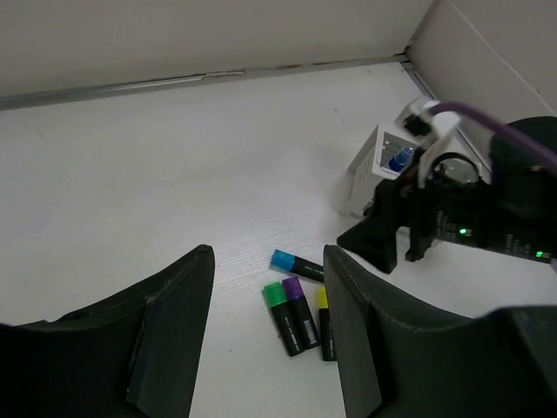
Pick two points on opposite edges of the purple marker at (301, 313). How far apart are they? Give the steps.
True size: about 10.2 cm
Edges: (289, 277), (312, 347)
Size in the image = sqrt((312 - 289)^2 + (347 - 277)^2) = 74 px
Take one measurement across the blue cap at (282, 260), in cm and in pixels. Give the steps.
True size: about 3.3 cm
Edges: (272, 257), (292, 263)
Size in the image = sqrt((292 - 272)^2 + (263 - 257)^2) = 21 px
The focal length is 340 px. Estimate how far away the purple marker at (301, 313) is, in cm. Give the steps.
Distance = focal length * true size / size in the image = 340 * 10.2 / 74 = 46.9 cm
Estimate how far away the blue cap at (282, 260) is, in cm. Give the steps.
Distance = focal length * true size / size in the image = 340 * 3.3 / 21 = 53.4 cm
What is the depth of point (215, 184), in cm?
57.2
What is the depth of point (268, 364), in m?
0.463
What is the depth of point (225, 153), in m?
0.606
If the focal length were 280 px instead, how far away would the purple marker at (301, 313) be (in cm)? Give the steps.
Distance = focal length * true size / size in the image = 280 * 10.2 / 74 = 38.6 cm
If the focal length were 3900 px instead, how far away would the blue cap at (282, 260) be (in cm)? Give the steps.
Distance = focal length * true size / size in the image = 3900 * 3.3 / 21 = 612.9 cm
